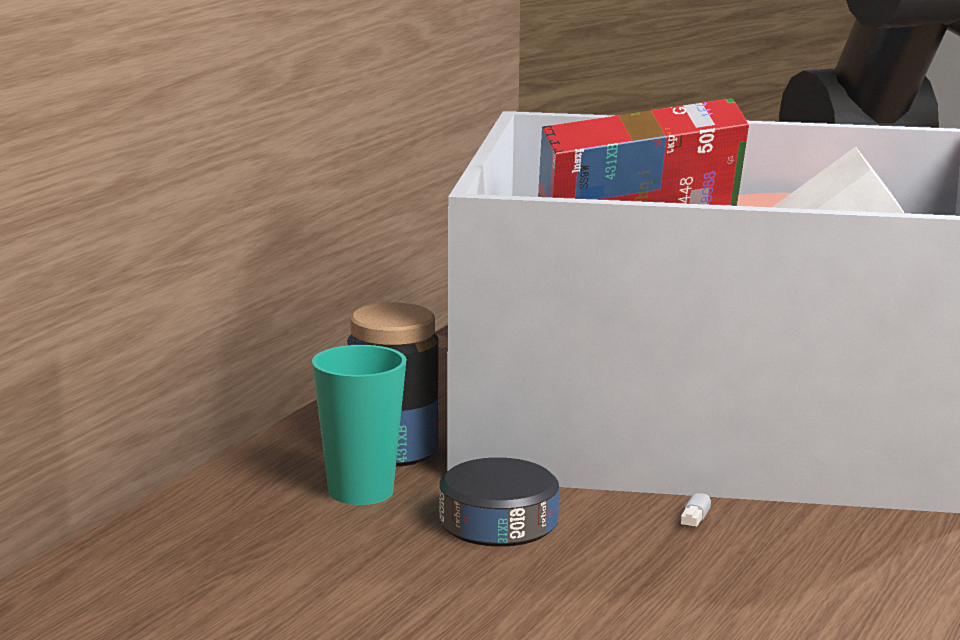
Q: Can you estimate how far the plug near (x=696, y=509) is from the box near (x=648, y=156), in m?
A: 0.3
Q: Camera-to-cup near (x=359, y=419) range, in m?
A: 1.3
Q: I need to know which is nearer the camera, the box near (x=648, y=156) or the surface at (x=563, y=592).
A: surface at (x=563, y=592)
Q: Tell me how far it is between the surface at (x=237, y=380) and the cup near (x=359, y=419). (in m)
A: 0.7
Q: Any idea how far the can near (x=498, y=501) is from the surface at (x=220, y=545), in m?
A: 0.2
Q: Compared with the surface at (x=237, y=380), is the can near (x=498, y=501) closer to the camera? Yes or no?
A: yes
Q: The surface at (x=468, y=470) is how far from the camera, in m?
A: 1.3
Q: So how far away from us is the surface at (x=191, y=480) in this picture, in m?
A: 1.4
